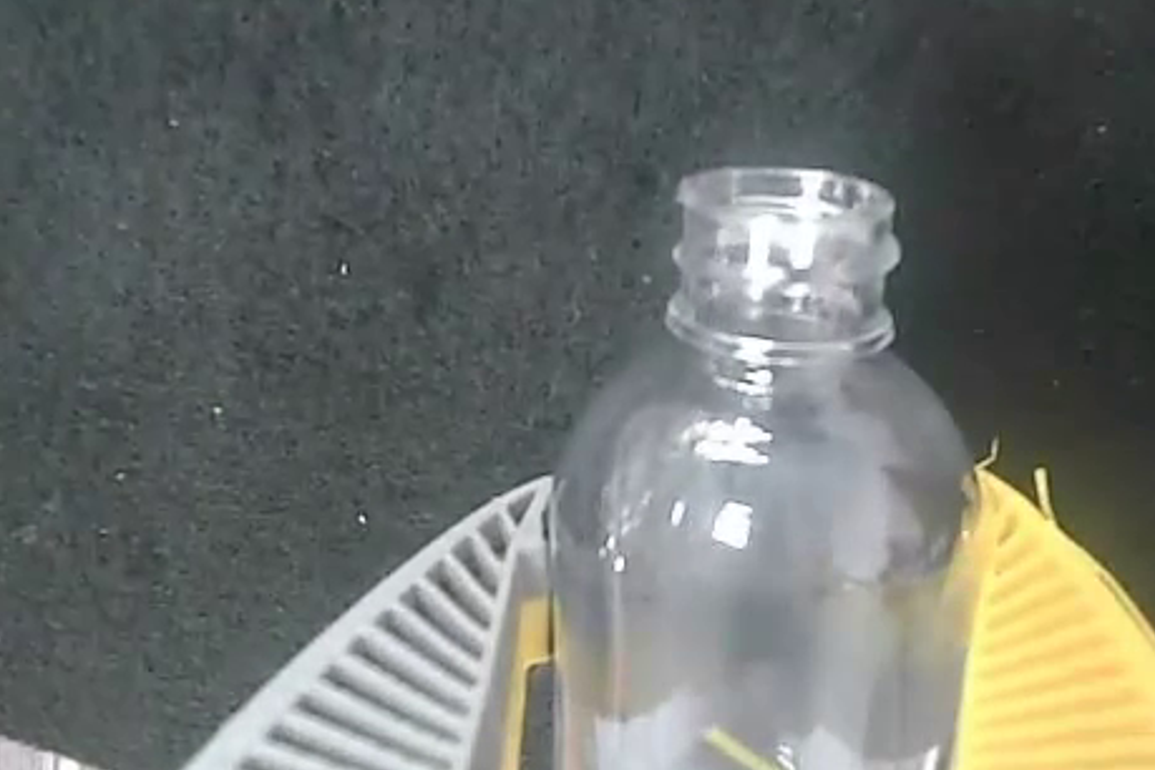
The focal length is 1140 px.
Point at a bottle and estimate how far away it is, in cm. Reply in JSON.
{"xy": [766, 595], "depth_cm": 10.4}
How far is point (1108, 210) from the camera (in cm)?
14.1
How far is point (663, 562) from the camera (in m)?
0.11
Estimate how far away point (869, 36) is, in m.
0.14
